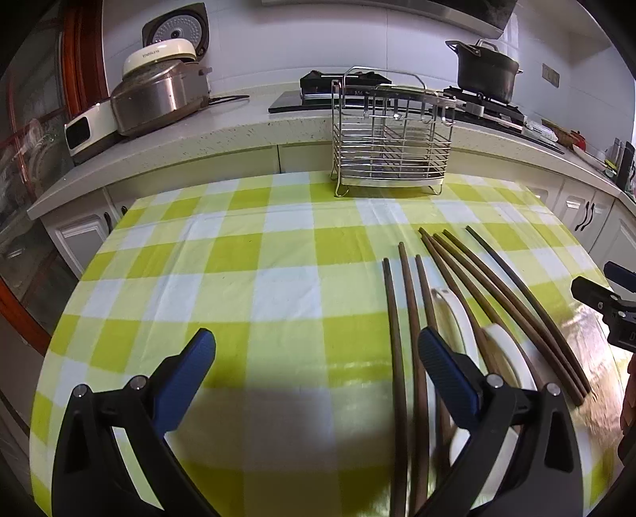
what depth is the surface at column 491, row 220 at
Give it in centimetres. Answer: 28.1
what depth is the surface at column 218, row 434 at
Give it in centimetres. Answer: 12.0
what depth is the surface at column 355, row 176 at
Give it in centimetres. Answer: 29.0
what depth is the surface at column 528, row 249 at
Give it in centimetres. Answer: 23.6
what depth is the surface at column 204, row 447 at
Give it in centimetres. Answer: 11.2
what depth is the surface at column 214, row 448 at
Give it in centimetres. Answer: 11.2
